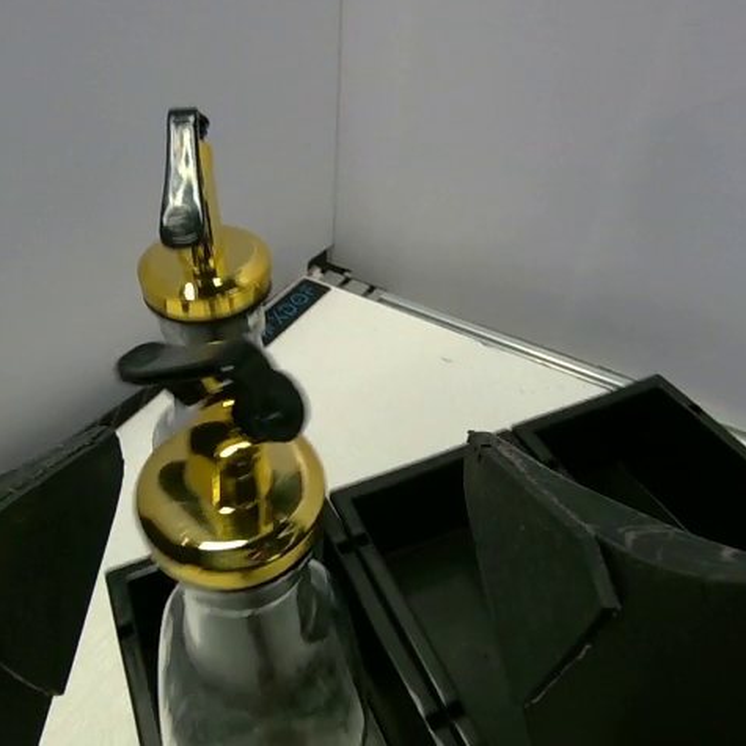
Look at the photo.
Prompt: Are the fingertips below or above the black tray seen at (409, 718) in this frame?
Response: above

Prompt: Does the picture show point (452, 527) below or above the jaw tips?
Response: below

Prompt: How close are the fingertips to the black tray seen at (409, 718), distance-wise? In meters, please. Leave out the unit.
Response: 0.186

